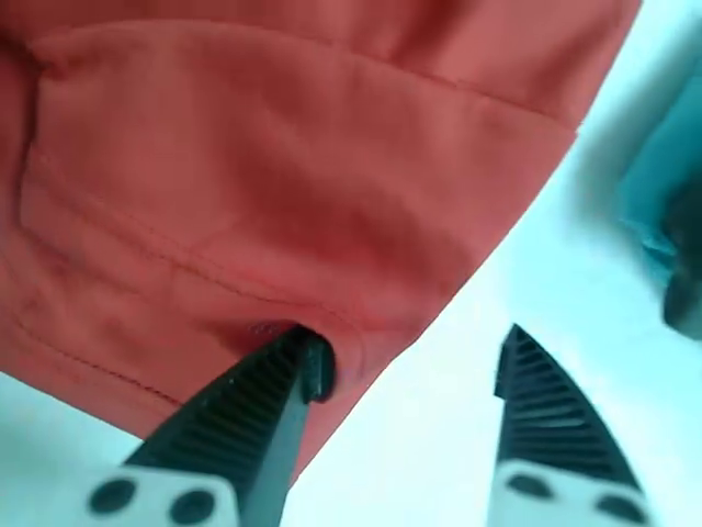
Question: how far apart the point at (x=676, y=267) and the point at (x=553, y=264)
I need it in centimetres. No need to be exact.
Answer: 4 cm

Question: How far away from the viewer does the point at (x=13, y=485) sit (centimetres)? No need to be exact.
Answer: 15 cm

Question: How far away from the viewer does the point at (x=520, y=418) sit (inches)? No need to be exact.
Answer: 4 in

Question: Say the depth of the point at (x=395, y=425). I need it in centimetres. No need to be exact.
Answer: 17 cm

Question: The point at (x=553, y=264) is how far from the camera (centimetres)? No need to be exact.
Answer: 16 cm

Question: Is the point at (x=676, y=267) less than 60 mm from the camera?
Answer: No

